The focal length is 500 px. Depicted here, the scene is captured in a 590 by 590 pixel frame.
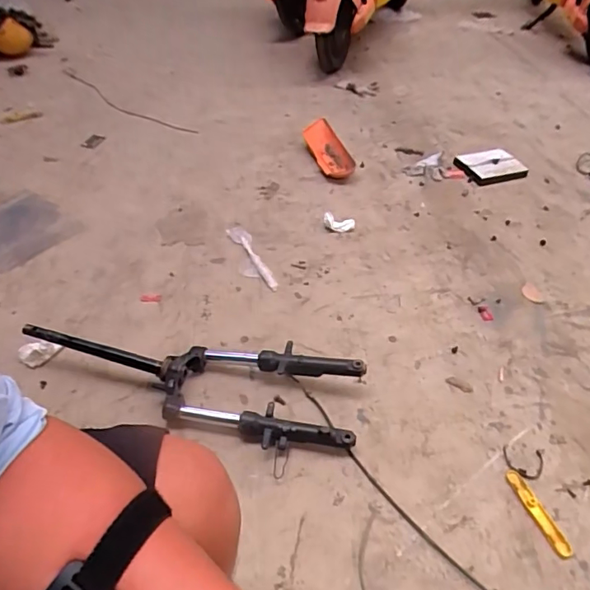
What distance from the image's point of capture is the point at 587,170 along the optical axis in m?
1.727

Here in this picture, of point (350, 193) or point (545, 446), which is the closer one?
point (545, 446)

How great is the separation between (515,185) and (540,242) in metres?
0.281

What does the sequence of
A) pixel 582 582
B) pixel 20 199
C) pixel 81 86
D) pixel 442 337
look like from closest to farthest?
pixel 582 582, pixel 442 337, pixel 20 199, pixel 81 86

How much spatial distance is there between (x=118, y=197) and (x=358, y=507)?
1.135m

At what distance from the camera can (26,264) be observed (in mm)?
1315

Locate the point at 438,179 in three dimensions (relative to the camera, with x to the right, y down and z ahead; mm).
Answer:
(464, -374, 1622)

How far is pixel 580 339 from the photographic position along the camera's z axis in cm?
117.3

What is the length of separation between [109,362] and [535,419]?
0.875 meters

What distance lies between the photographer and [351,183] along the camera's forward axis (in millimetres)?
1592

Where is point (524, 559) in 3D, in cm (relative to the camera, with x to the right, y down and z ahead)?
(37.5, 43.3, 82.1)

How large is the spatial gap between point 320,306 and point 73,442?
0.961 m

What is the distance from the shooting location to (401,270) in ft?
4.276

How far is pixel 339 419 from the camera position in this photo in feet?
3.317

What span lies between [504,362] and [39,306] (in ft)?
3.604

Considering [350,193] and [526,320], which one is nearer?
[526,320]

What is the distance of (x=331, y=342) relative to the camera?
45.32 inches

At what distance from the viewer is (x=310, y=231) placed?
1418 mm

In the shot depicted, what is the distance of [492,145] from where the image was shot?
173.7cm

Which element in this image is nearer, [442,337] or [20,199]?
[442,337]

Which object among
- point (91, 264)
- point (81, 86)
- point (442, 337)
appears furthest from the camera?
point (81, 86)

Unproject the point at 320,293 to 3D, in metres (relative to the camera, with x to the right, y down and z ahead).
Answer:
(0.064, -0.003, 1.271)

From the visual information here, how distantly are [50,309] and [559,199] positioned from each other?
1.505 m
